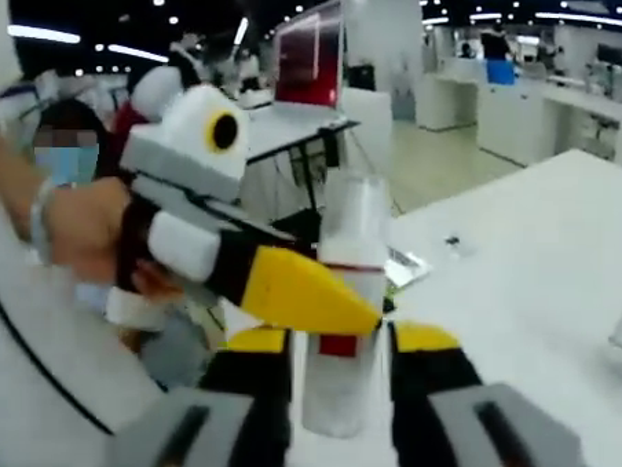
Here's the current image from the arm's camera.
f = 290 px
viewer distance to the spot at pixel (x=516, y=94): 186.5 cm
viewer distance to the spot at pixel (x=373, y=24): 342.2 cm
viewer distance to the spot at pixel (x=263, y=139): 51.9 cm
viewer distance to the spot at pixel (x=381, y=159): 202.7 cm
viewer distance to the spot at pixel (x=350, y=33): 396.6 cm
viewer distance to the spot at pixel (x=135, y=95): 14.8 cm
